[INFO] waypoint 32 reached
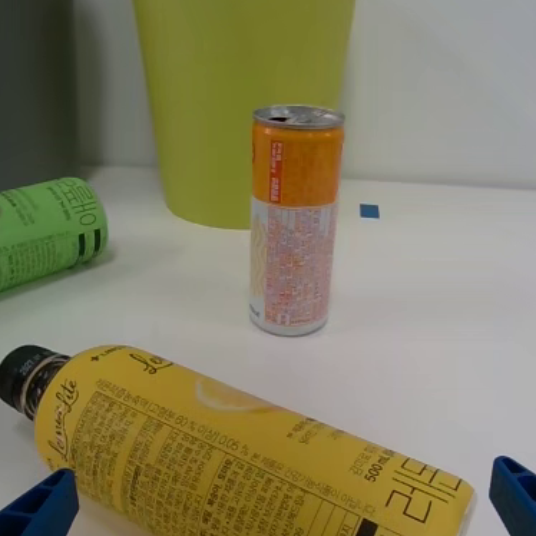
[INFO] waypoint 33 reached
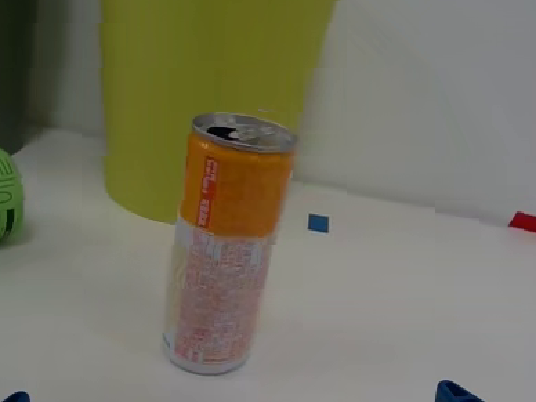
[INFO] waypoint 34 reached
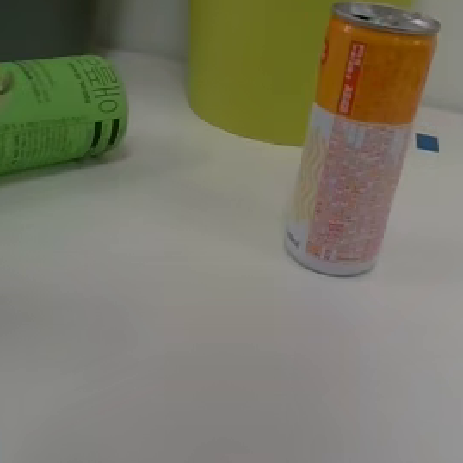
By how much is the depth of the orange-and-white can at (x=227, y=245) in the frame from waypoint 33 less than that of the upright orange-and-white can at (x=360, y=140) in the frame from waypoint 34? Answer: 6.3 cm
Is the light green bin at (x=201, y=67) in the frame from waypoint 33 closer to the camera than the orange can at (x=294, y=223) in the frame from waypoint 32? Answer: No
